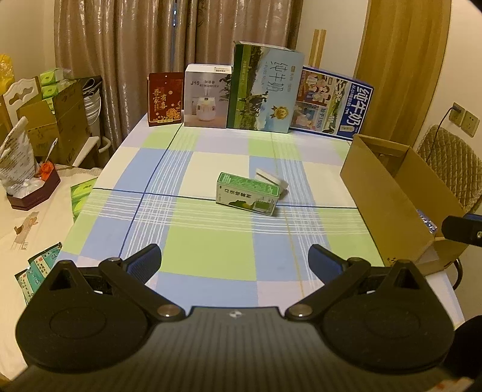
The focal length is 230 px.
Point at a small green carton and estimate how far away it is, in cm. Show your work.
Location: (240, 192)
Edge pixels: (216, 186), (277, 201)
Apparent span = sqrt((277 - 216)^2 + (201 - 186)^2) = 63 px
Real span ≈ 11.3 cm
Distance = focal length * real span / apparent span = 230 * 11.3 / 63 = 41.3 cm
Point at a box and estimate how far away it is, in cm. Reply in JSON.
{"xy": [267, 72], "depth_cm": 57.1}
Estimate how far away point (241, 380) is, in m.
0.036
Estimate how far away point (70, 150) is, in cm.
95.6
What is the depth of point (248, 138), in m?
0.652
